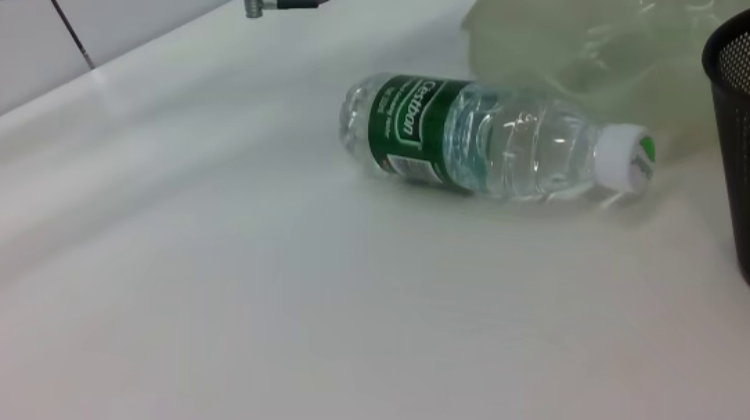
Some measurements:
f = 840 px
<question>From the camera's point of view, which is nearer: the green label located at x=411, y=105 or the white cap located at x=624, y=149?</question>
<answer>white cap</answer>
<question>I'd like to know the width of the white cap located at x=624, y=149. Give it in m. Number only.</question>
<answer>0.029</answer>
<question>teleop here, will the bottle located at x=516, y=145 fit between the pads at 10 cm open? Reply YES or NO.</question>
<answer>YES</answer>
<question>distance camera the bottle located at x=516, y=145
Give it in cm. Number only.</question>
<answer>42.7</answer>
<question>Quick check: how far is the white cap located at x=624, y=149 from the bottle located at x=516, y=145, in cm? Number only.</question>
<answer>5.5</answer>
